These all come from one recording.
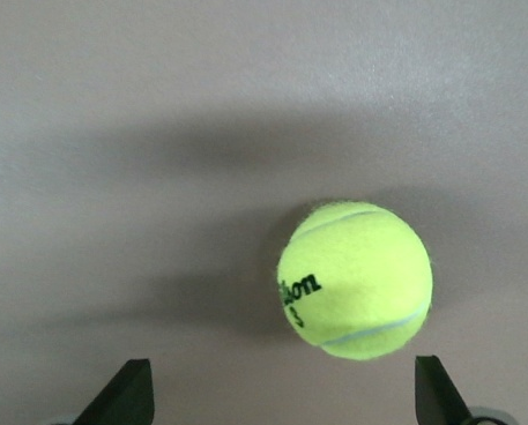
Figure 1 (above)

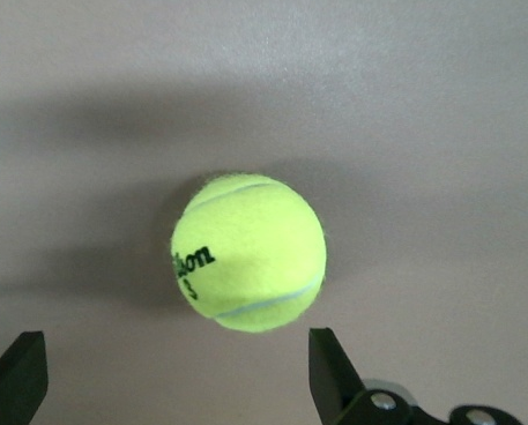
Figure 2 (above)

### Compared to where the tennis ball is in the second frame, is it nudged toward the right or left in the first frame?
Right

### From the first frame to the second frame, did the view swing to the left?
No

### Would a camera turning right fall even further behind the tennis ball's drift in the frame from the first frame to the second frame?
Yes

